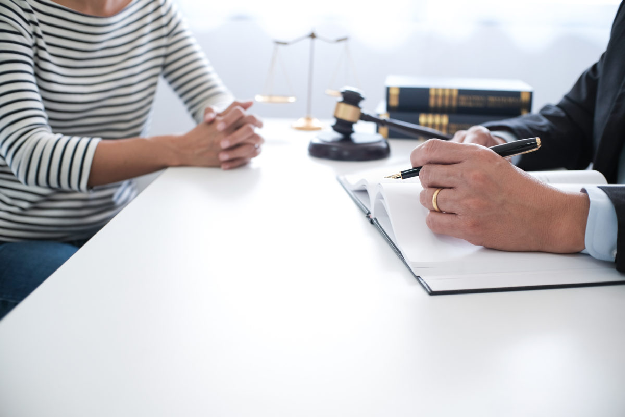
- Report the depth value at the law book at <458, 95>.
[A] 2254 mm
[B] 4758 mm
[C] 10045 mm
[D] 1067 mm
- D
- Give me the range from the camera to the black fountain pen.
[A] 442 mm
[B] 284 mm
[C] 689 mm
- C
- distance camera the spot at <574, 322>
[A] 1155 mm
[B] 590 mm
- B
- Could you estimate how much farther the spot at <586, 206> is from the camera than the spot at <269, 353>?
[A] 215 mm
[B] 102 mm
- B
